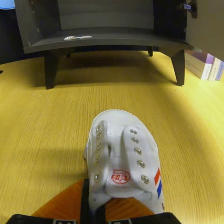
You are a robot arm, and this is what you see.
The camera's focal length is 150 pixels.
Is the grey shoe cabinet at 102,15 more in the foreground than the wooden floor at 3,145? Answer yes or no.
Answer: No
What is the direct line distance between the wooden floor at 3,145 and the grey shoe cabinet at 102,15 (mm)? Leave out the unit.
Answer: 545
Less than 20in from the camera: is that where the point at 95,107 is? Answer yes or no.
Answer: Yes
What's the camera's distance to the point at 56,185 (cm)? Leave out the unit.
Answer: 15.8
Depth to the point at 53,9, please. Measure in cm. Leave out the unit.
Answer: 34.3
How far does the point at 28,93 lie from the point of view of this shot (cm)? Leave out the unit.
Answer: 32.1
